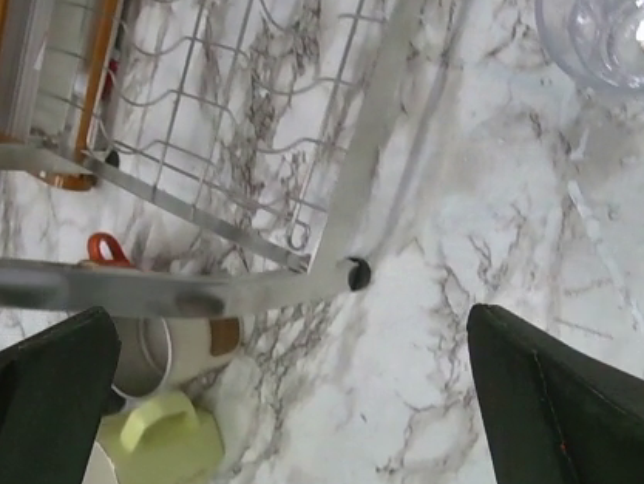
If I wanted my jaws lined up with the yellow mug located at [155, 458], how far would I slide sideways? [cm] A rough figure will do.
For the yellow mug located at [155, 458]: 10 cm to the left.

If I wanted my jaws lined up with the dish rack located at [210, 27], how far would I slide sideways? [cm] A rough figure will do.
For the dish rack located at [210, 27]: 8 cm to the left.

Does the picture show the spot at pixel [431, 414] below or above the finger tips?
The spot at pixel [431, 414] appears below the finger tips in the picture.

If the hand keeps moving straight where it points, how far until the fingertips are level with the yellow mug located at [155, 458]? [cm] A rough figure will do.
I'd say 7 cm.

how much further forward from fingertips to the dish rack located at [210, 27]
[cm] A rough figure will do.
I'd say 35 cm.

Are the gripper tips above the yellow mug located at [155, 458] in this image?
Yes.

